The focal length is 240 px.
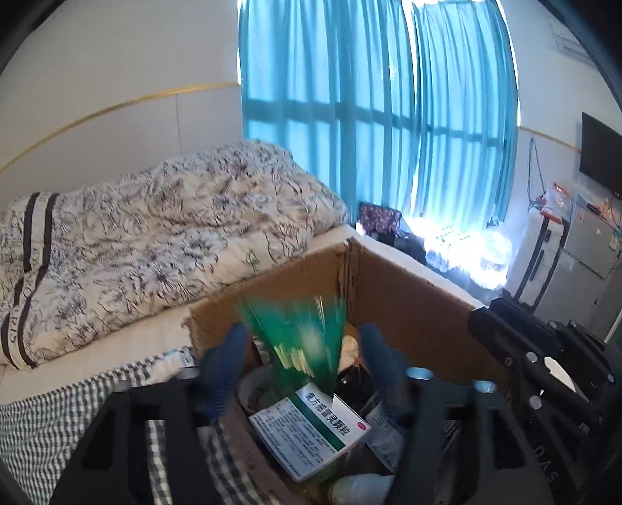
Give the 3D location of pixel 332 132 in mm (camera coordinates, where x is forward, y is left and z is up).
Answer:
(1402, -202, 886)

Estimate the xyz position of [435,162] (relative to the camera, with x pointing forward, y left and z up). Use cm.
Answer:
(178.8, -121.4, 94.7)

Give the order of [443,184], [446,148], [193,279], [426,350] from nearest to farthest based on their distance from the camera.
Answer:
1. [426,350]
2. [193,279]
3. [446,148]
4. [443,184]

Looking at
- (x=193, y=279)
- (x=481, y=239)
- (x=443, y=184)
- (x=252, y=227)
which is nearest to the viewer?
(x=193, y=279)

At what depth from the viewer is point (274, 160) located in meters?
0.724

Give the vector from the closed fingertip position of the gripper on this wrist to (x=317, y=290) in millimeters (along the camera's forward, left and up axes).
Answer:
(188, -21, 3)

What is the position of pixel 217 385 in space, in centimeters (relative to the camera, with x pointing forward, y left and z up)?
(7.2, 2.9, -4.1)

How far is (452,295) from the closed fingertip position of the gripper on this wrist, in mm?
174

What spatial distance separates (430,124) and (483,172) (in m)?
0.645

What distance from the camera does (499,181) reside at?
51.32 inches

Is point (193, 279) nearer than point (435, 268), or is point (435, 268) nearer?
point (193, 279)

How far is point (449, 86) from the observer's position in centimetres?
131.4

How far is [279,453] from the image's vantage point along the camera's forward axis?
5.75 inches

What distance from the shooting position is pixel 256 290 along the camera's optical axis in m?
0.257

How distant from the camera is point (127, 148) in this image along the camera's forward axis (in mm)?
798

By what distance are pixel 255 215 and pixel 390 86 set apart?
176.7 cm

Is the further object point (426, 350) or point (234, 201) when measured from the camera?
point (234, 201)

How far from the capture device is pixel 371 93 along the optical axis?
1.394 meters

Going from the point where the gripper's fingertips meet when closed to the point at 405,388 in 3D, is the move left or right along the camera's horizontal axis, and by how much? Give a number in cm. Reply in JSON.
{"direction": "right", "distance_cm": 3.6}

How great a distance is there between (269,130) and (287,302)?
124.5 cm

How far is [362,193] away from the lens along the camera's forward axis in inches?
73.62

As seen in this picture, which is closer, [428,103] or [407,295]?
[407,295]

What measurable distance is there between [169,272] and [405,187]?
2.130m

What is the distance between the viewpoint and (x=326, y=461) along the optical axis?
13.6 cm

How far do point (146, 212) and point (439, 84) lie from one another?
232.5 cm

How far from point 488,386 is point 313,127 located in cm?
154.1

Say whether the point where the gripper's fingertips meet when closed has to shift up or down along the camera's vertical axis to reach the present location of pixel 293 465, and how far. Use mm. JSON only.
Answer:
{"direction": "down", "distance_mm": 116}
